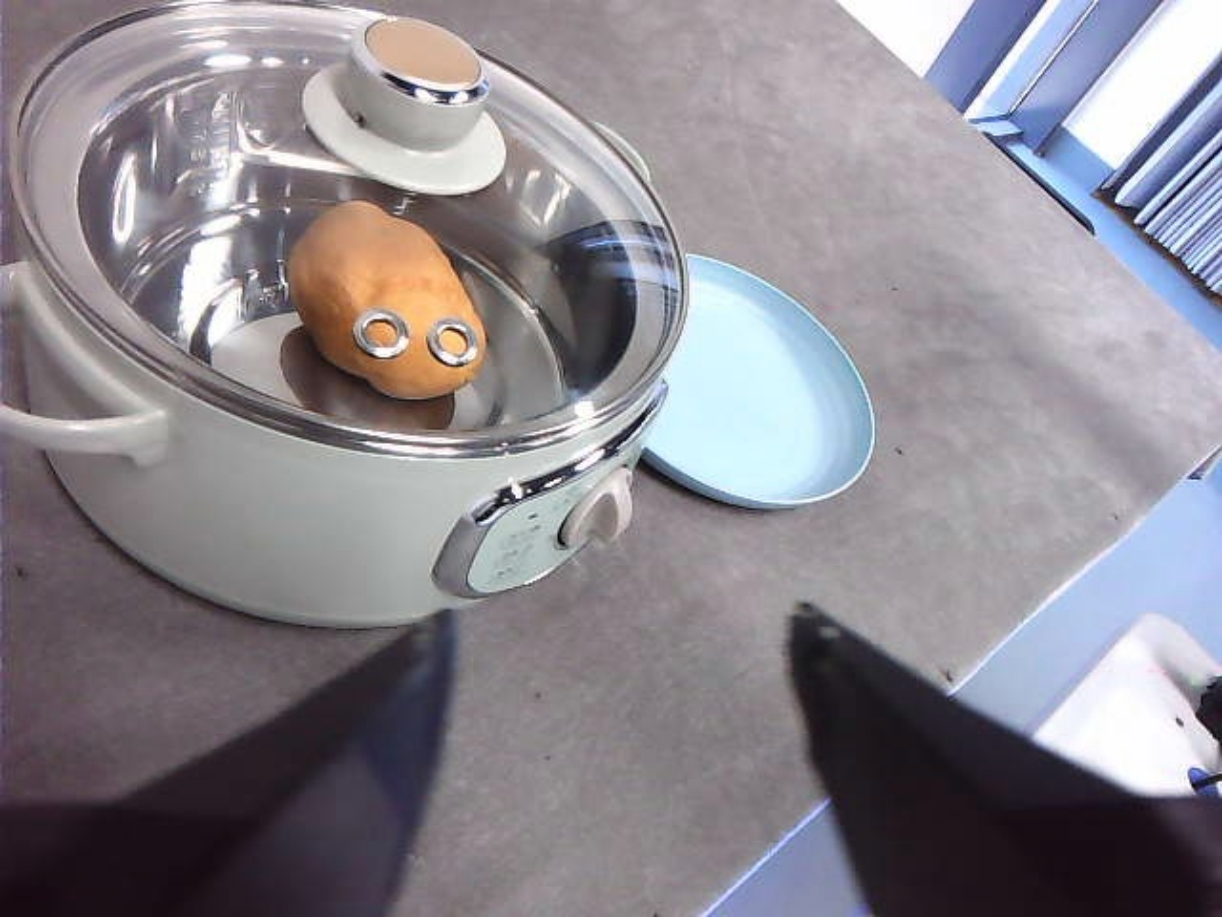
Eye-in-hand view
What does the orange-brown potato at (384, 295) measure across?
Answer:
Approx. 9.4 centimetres.
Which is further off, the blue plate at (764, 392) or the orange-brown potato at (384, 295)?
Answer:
The blue plate.
